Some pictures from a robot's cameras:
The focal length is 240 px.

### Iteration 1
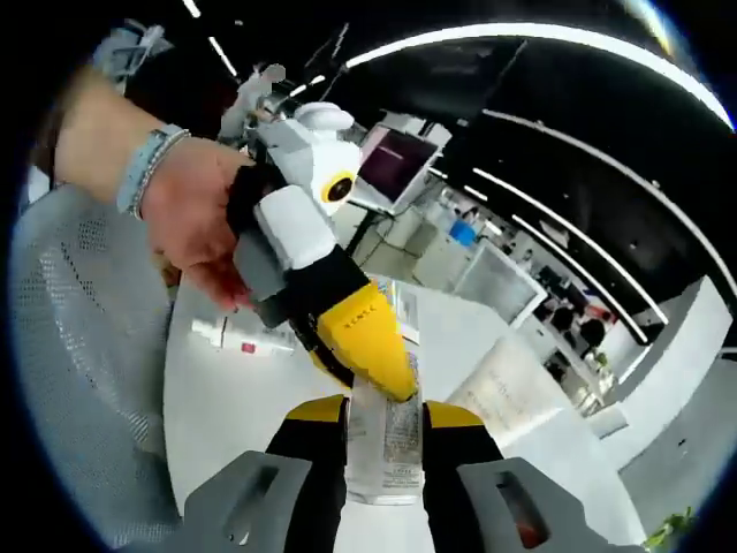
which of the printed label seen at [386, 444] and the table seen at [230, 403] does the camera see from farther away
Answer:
table
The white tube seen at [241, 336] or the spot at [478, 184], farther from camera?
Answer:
spot at [478, 184]
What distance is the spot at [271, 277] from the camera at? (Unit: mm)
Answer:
92

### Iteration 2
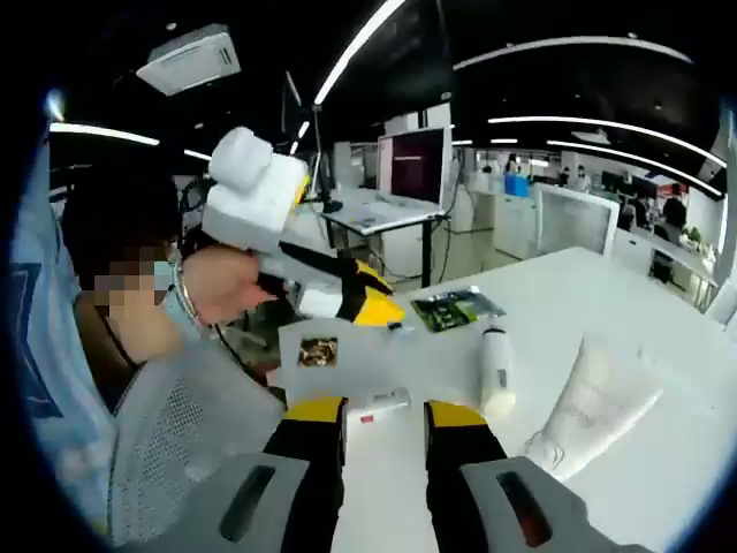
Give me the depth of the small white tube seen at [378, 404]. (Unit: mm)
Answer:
250
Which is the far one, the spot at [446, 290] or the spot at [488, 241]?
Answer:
spot at [488, 241]
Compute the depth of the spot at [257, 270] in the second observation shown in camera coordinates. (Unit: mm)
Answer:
158
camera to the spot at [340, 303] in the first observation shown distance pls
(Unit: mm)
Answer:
87
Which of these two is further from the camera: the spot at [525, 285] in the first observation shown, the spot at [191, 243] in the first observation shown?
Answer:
spot at [525, 285] in the first observation shown
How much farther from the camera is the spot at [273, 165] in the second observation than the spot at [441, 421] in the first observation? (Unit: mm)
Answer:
51
